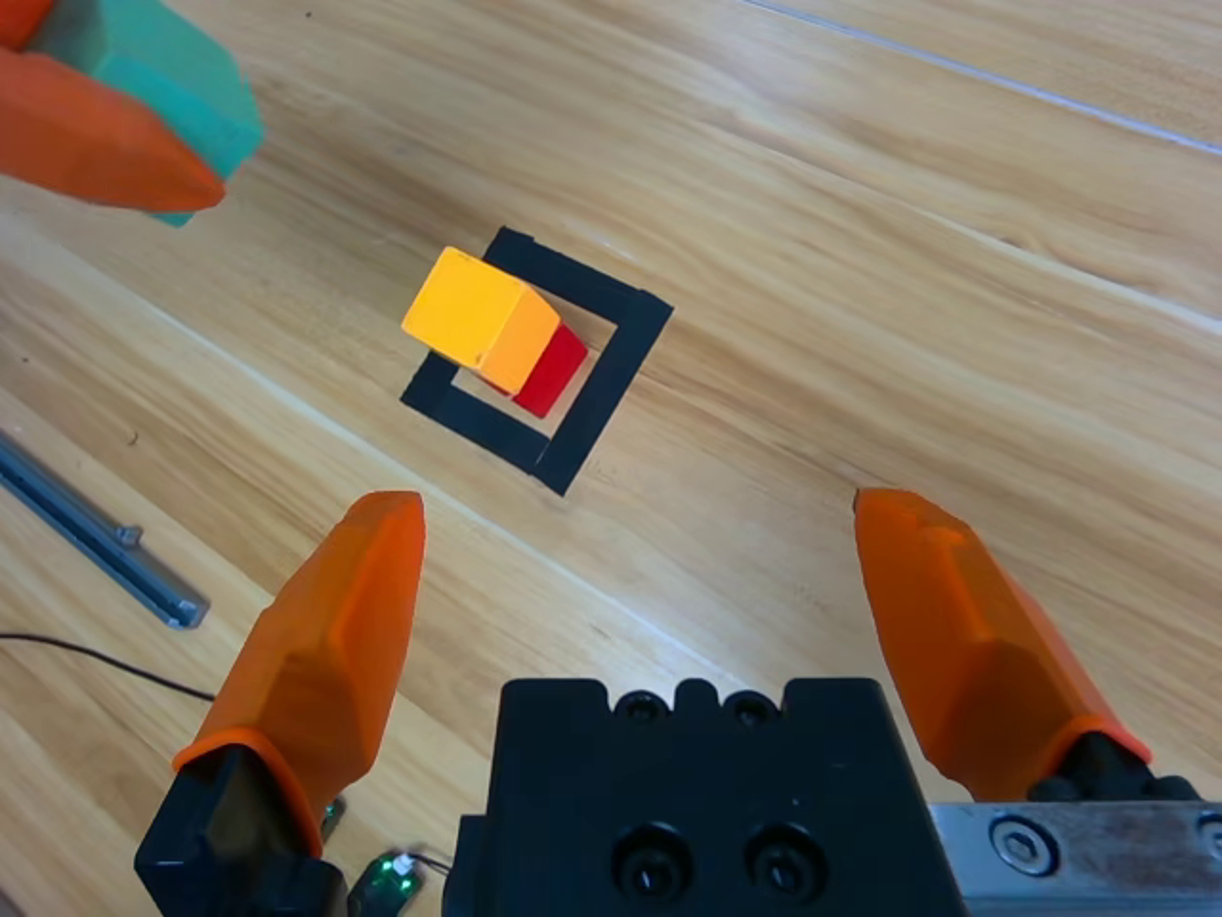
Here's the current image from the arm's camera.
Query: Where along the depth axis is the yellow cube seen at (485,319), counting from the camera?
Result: Around 0.282 meters.
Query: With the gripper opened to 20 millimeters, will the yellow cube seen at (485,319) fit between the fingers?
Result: No
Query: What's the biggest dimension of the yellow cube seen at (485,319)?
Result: It comes to about 0.053 meters.
